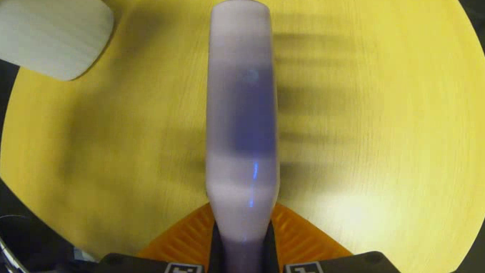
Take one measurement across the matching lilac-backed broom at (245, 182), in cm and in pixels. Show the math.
Actual span ~ 3.2 cm
Opposite edges: (205, 184), (278, 182)
Span in pixels = sqrt((278 - 205)**2 + (184 - 182)**2) = 73 px
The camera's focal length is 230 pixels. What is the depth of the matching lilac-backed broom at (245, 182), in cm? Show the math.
Distance = focal length * actual span / span in pixels = 230 * 3.2 / 73 = 10.1 cm
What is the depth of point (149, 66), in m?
0.211
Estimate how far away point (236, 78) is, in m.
0.101
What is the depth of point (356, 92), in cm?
15.6
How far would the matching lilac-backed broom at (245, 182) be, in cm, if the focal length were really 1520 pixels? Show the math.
Distance = focal length * actual span / span in pixels = 1520 * 3.2 / 73 = 66.6 cm
